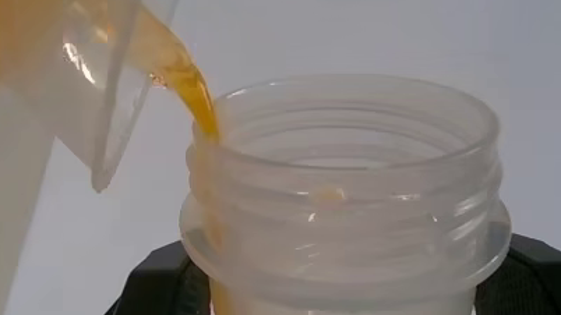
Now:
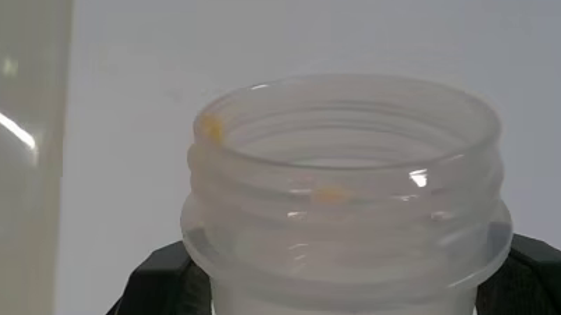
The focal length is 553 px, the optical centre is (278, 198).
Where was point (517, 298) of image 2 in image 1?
on the gripper
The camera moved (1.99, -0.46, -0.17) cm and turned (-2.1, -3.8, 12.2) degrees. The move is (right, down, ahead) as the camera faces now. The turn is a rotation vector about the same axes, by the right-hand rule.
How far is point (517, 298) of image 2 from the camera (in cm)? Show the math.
Same point in image 1: it moves with the camera, so can't triangulate
Estimated depth ≈ 7.8 cm
